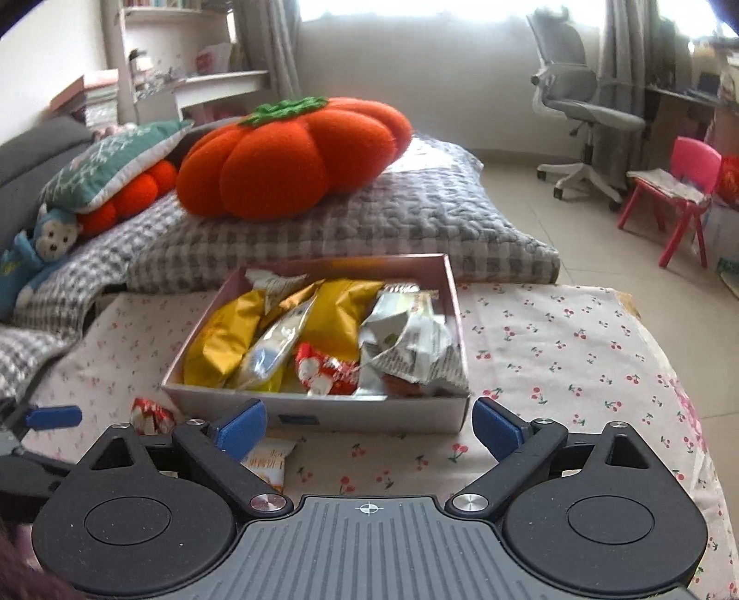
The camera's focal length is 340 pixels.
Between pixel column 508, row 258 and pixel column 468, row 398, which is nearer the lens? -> Pixel column 468, row 398.
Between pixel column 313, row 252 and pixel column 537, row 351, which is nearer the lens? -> Pixel column 537, row 351.
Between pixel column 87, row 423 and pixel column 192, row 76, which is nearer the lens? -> Pixel column 87, row 423.
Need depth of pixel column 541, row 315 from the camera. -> ~34.7 cm.
